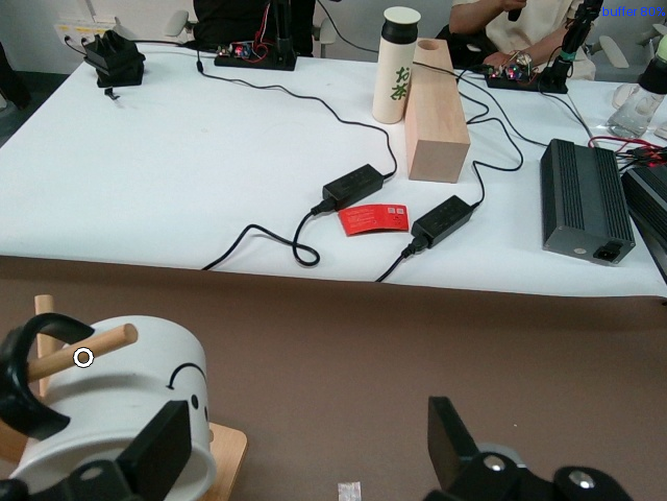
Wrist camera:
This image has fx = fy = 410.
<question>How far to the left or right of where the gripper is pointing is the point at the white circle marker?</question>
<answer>Left 10.4 centimeters</answer>
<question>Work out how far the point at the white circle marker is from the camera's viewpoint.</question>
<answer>18.0 centimeters</answer>
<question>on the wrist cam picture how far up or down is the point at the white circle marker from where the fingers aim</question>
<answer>Up 1.5 centimeters</answer>
